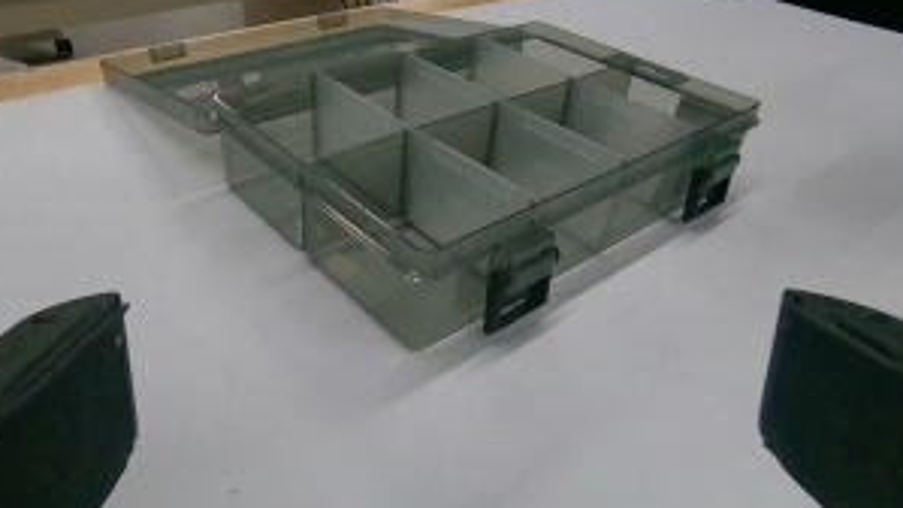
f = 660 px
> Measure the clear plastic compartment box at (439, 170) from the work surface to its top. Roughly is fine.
0.04 metres
